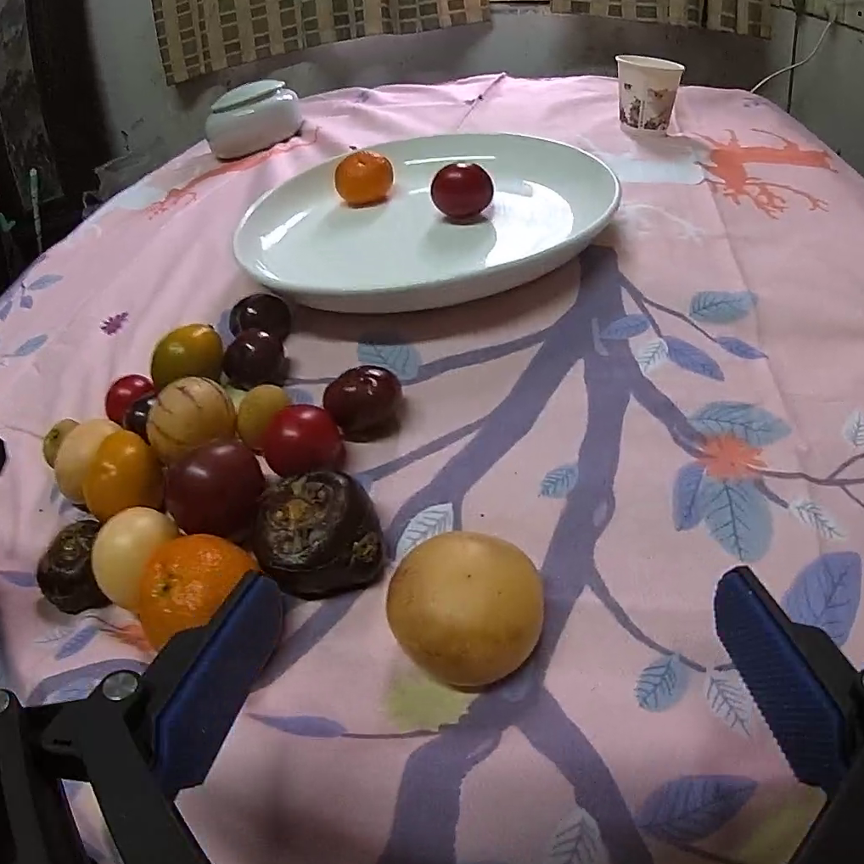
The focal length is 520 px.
Quick one: depth of the small orange mandarin at (363, 179)?
Options: 167 mm | 346 mm | 240 mm | 497 mm
346 mm
Quick one: depth of the white oval ceramic plate at (396, 255)?
Options: 167 mm | 49 mm | 91 mm | 307 mm
307 mm
Quick one: depth of the large round tan pear-like fruit at (467, 597)?
Options: 198 mm | 85 mm | 130 mm | 303 mm
130 mm
how wide the large round tan pear-like fruit at (467, 597) is?
Options: 28 mm | 65 mm | 43 mm | 19 mm
43 mm
